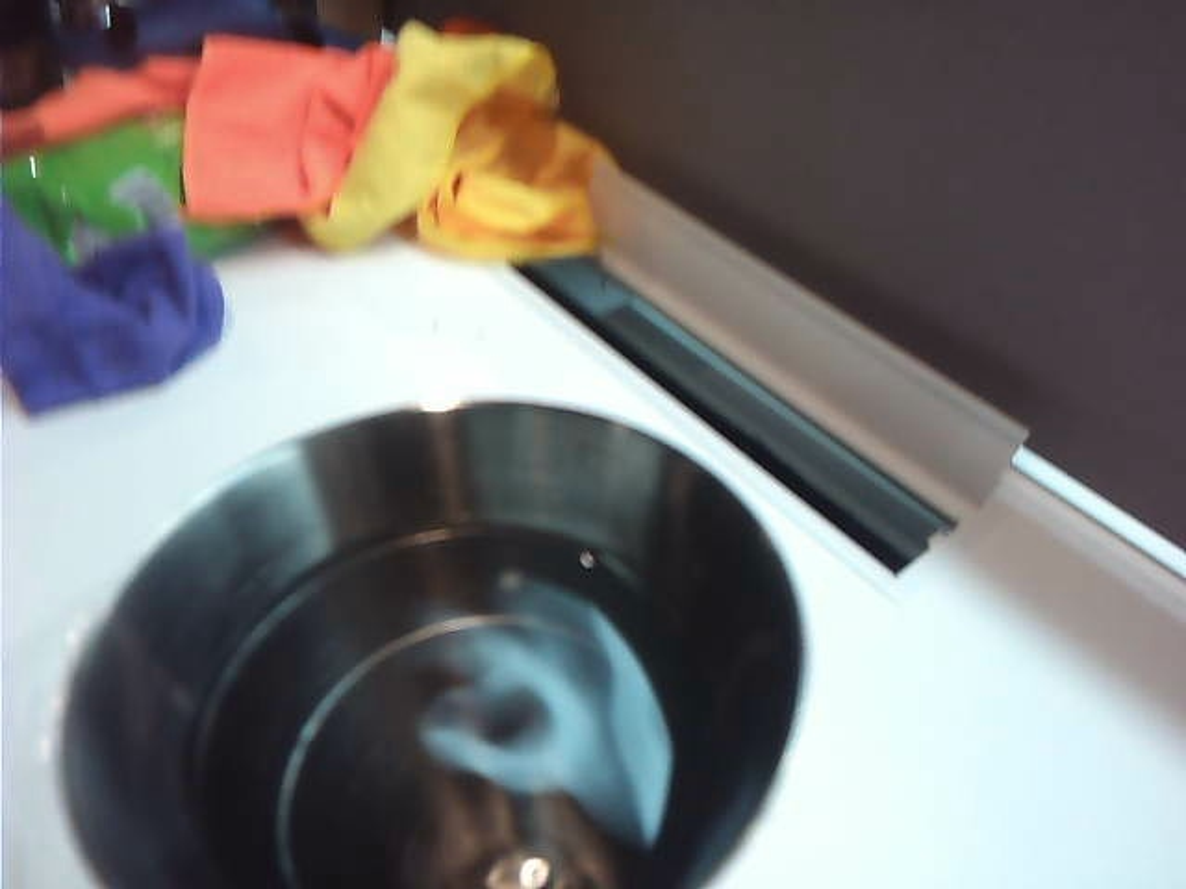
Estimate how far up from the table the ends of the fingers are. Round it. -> The drop is 0.24 m.
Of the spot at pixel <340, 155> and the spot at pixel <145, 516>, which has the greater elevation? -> The spot at pixel <340, 155> is higher.
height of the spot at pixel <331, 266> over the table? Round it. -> It's 0.00 m up.
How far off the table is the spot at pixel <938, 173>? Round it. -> Its height is 0.15 m.
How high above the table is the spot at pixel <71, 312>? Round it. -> Its height is 0.05 m.
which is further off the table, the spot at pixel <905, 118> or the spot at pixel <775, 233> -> It's the spot at pixel <905, 118>.
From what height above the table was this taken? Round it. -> The camera is at 0.33 m.
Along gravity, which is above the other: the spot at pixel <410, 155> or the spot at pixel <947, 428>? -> The spot at pixel <410, 155> is higher.
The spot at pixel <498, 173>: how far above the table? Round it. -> It's 0.04 m up.
